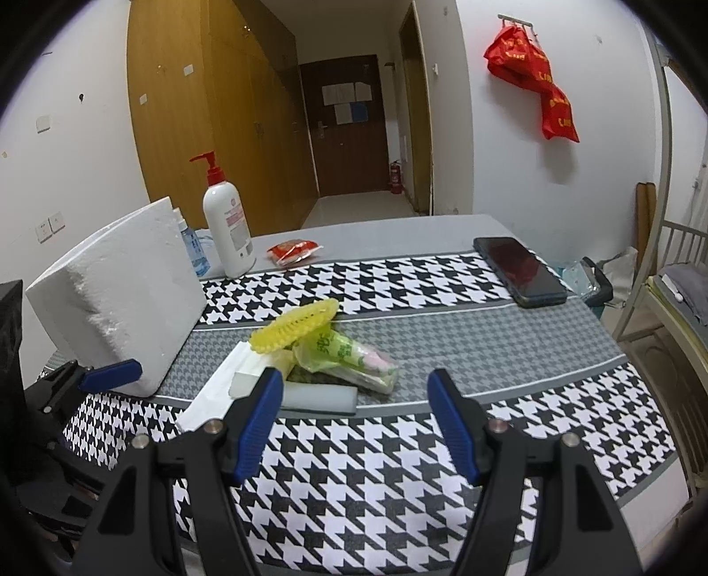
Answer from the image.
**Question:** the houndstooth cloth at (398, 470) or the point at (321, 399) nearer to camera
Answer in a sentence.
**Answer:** In the comparison between the houndstooth cloth at (398, 470) and the point at (321, 399), the closer to the camera is the houndstooth cloth.

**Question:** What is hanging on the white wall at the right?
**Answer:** Red plastic bags are hanging from a hook rail on the wall.

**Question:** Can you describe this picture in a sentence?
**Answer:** Dark gripper fingers with blue pads reach toward a patterned table holding several household items, in a white-walled room with wooden cabinets and a door at the back.

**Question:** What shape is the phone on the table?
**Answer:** It is a flat rectangle with rounded corners.

